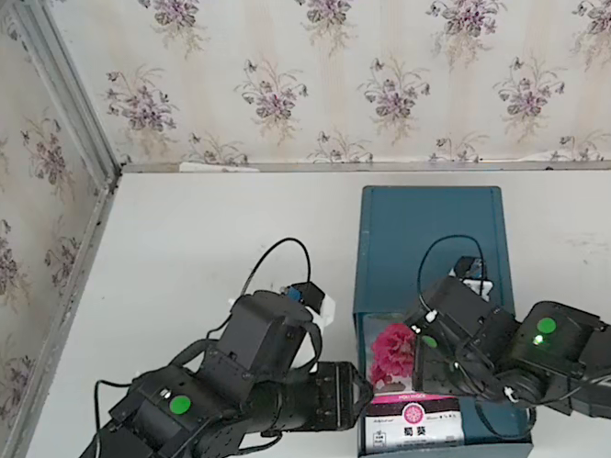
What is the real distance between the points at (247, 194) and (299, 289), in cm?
59.3
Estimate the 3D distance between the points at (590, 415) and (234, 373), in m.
0.29
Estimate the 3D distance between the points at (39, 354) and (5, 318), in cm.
9.5
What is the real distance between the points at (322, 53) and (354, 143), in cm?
18.9
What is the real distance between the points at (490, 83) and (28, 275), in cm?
79.3
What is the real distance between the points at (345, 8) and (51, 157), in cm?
53.4
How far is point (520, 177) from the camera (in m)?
1.24
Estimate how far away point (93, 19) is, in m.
1.03
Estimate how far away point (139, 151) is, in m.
1.23
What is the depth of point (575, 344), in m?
0.55
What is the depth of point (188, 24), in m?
1.05
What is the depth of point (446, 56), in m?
1.11
